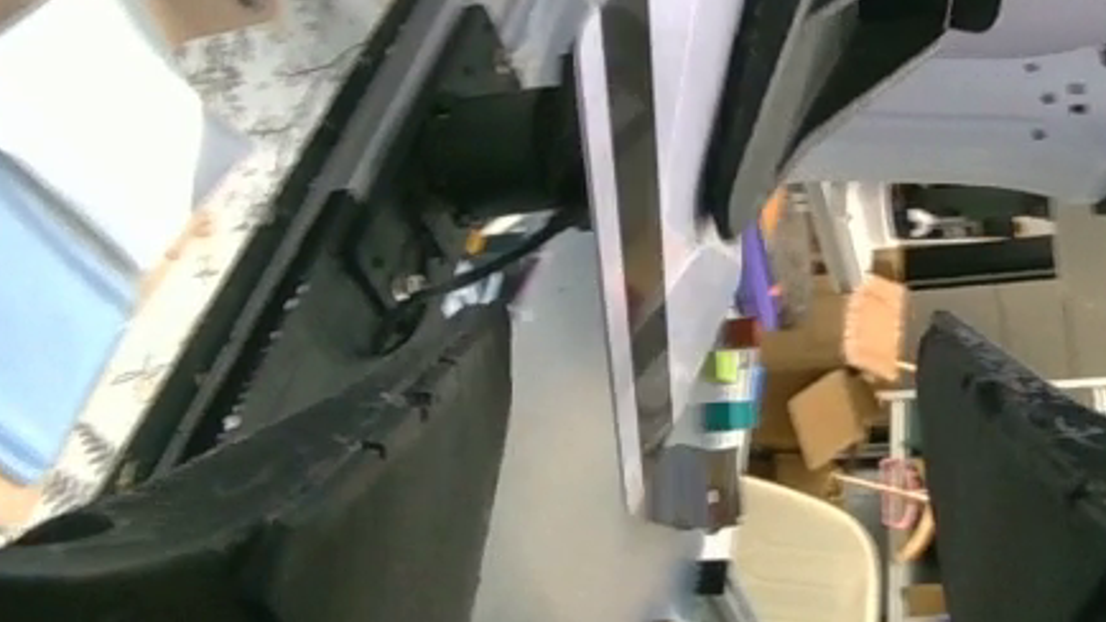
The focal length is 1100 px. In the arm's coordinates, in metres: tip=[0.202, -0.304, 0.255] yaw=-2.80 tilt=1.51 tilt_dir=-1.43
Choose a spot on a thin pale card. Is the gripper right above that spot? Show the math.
Thin pale card: at (699, 14)
Spot straight below the gripper: (663, 332)
Gap right in the image ≈ -0.020 m (measured parallel to the ground, though from here the point appears right of the landing spot)
Gap up in the image ≈ 0.036 m
Image right, in the arm's axes = (cos(yaw), sin(yaw)) = (cos(-2.80), sin(-2.80)) = (-0.942, -0.335)
Image up, in the arm's axes = (-sin(yaw), cos(yaw)) = (0.335, -0.942)
Move = gap right × image right + gap up × image up = -0.020 × (-0.942, -0.335) + 0.036 × (0.335, -0.942) = (0.031, -0.027) m
Goal = tip + move = (0.202, -0.304) + (0.031, -0.027) = (0.233, -0.331) m
Length of the move = √(0.031² + (-0.027)²) = 0.041 m
Lined up (within 0.02 m)? 0.041 ≥ 0.02, so no
